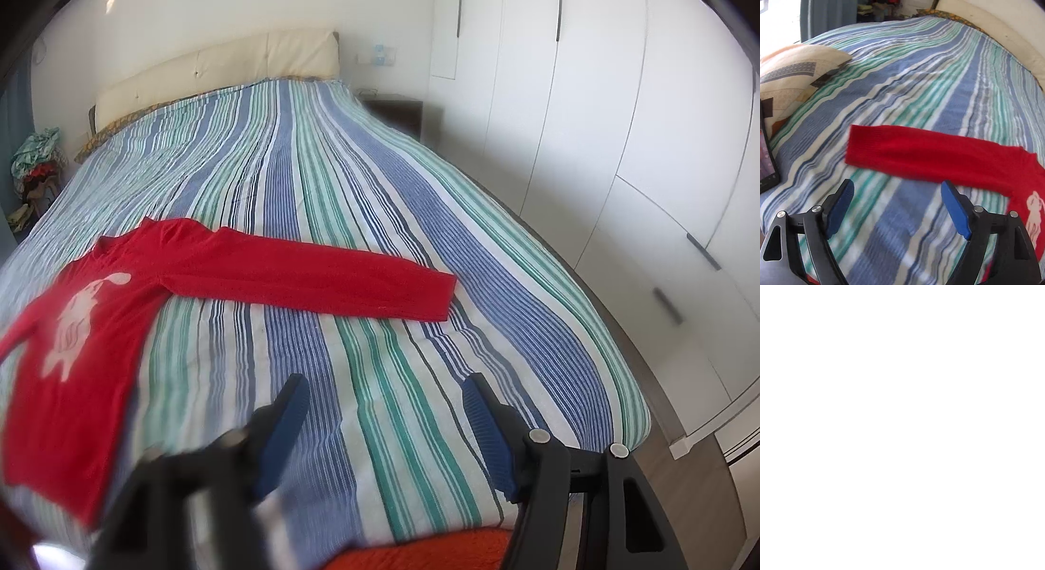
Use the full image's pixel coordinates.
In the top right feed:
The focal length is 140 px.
Going straight from the surface at (864, 90) to the surface at (986, 63) covers 0.940 m.
The depth at the surface at (986, 63) is 0.704 m.
Between the surface at (906, 167) and the surface at (795, 85), the distance is 0.243 m.
The surface at (968, 137) and the surface at (956, 243) sit about 0.190 m from each other.
In the depth comparison of the surface at (969, 70) and the surface at (968, 137), the closer one is the surface at (968, 137).
